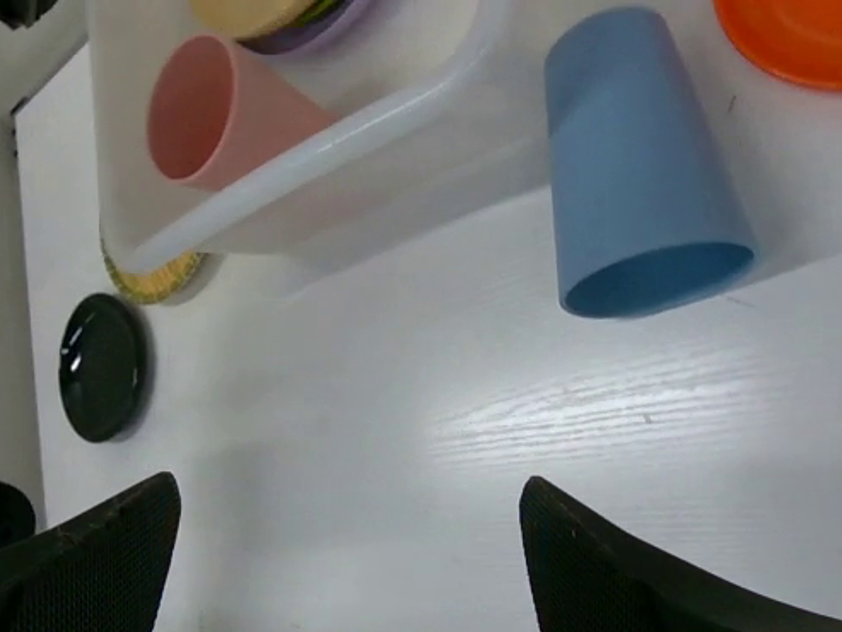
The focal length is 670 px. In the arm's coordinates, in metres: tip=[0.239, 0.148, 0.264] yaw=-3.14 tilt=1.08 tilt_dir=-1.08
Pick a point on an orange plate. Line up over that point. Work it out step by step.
Orange plate: at (824, 43)
Spot straight below the gripper: (692, 452)
Gap right in the image ≈ 0.059 m
Gap up in the image ≈ 0.183 m
Image right, in the arm's axes = (cos(yaw), sin(yaw)) = (cos(-3.14), sin(-3.14)) = (-1.000, -0.002)
Image up, in the arm's axes = (-sin(yaw), cos(yaw)) = (0.002, -1.000)
Move = gap right * image right + gap up * image up = 0.059 * (-1.000, -0.002) + 0.183 * (0.002, -1.000) = (-0.059, -0.183) m
Target = tip + move = (0.239, 0.148) + (-0.059, -0.183) = (0.180, -0.035) m
Distance to move = sqrt((-0.059)^2 + (-0.183)^2) = 0.192 m
Lined up to begin with (within 0.02 m)? 0.192 >= 0.02, so no
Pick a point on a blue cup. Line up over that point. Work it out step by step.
Blue cup: at (653, 229)
Spot straight below the gripper: (692, 452)
Gap right in the image ≈ 0.009 m (measured in the arm's xy plane; from this camera angle, the point appears left of the landing spot)
Gap up in the image ≈ 0.093 m
Image right, in the arm's axes = (cos(yaw), sin(yaw)) = (cos(-3.14), sin(-3.14)) = (-1.000, -0.002)
Image up, in the arm's axes = (-sin(yaw), cos(yaw)) = (0.002, -1.000)
Move = gap right * image right + gap up * image up = 0.009 * (-1.000, -0.002) + 0.093 * (0.002, -1.000) = (-0.009, -0.093) m
Target = tip + move = (0.239, 0.148) + (-0.009, -0.093) = (0.230, 0.055) m
Distance to move = sqrt((-0.009)^2 + (-0.093)^2) = 0.093 m
Lined up to begin with (within 0.02 m)? 0.093 >= 0.02, so no
